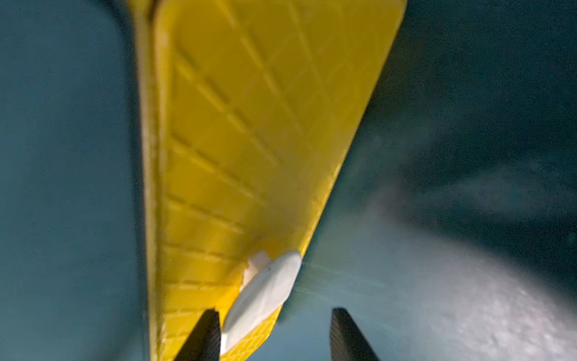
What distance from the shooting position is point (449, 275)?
0.324 ft

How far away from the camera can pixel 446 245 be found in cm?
9.7

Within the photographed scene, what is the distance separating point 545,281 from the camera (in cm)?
8.3

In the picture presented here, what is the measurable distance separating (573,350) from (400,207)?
0.166 ft

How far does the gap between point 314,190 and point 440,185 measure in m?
0.038

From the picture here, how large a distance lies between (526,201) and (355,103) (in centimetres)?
4.8

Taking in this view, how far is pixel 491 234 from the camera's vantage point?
0.287 feet

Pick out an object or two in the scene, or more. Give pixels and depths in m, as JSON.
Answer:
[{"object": "small white knob", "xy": [265, 298], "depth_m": 0.105}]

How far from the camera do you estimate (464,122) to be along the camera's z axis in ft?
0.272

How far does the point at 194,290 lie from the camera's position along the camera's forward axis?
8.3 cm

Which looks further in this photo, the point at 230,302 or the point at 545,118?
the point at 230,302

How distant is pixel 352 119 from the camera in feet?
0.323

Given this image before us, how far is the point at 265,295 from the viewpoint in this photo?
4.14 inches

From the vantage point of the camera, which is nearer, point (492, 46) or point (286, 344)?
point (492, 46)

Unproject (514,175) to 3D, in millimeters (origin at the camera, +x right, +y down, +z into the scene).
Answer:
(55, -1, 80)

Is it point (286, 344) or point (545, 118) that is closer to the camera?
point (545, 118)

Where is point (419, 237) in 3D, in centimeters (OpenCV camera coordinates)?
(4.1, 1.6, 10.2)

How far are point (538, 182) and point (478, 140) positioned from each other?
0.015 m
